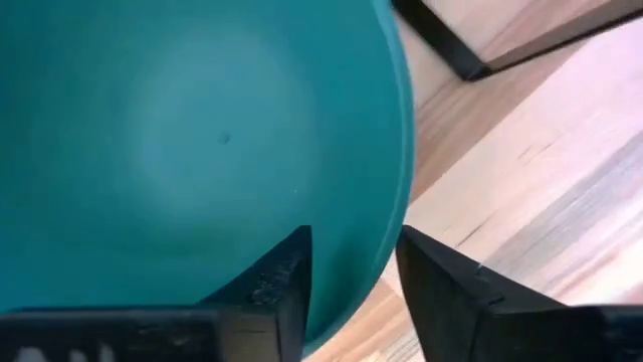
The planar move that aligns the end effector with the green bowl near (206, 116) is 67 mm to the left and 33 mm up.
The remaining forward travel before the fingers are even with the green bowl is 62 mm.
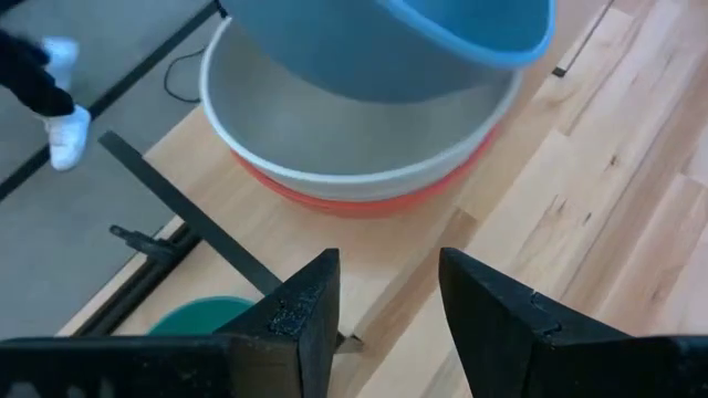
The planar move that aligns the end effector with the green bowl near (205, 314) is 142 mm to the left and 140 mm down.
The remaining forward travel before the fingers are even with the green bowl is 159 mm.
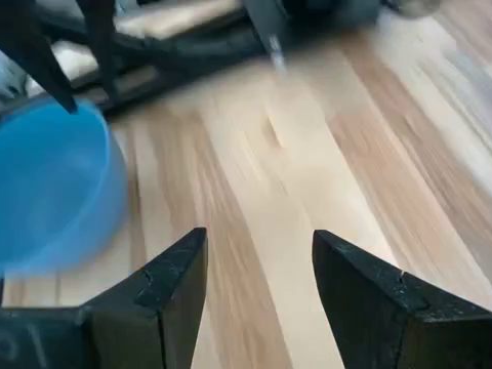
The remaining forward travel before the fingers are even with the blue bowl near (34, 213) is 196 mm.
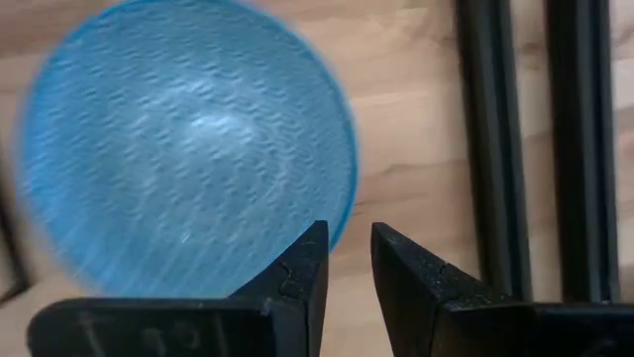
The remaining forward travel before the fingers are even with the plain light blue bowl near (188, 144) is 66 mm.
